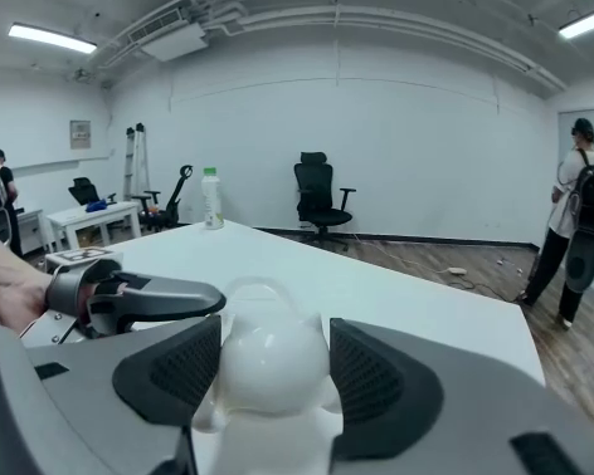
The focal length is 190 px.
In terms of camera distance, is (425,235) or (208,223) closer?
(208,223)

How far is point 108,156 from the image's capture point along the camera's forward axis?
2.58 meters

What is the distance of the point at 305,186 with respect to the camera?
86.56 inches

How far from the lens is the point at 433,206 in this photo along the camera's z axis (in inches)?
92.85

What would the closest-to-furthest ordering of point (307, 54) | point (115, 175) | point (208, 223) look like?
point (208, 223)
point (307, 54)
point (115, 175)

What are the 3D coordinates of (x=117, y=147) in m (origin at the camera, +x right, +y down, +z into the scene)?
(-3.480, -1.736, 2.533)

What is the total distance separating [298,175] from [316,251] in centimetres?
189.3

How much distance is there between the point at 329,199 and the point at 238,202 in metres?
1.30

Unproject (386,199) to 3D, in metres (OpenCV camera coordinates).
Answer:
(1.204, -0.496, 2.407)

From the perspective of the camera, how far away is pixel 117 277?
114mm

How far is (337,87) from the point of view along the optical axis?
1.99 metres

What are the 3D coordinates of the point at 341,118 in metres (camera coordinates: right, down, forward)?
(0.591, -1.484, 2.129)

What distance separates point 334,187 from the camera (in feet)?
7.99

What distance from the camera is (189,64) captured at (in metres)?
1.98

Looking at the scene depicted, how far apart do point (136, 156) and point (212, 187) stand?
333.1 cm

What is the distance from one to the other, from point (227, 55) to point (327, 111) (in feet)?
5.60

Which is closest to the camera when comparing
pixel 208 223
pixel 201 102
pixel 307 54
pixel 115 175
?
pixel 208 223

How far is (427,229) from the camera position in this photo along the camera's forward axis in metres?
2.48

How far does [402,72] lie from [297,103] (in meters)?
1.47

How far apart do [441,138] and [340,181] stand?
1.51 m

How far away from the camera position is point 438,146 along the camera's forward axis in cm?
208.2

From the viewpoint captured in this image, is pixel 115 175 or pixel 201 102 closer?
pixel 201 102

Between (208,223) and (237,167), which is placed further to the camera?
(237,167)
